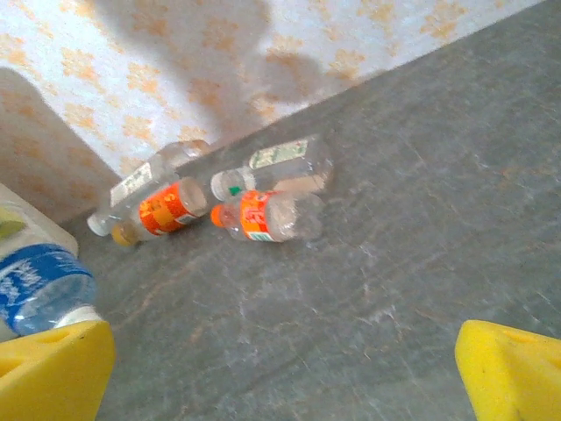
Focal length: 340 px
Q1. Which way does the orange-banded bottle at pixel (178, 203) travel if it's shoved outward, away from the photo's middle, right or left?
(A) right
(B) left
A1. (B) left

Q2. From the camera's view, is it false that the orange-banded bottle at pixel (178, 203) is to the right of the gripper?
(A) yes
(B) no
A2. (A) yes

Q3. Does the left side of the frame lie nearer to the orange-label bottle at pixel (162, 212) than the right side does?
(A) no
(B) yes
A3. (B) yes

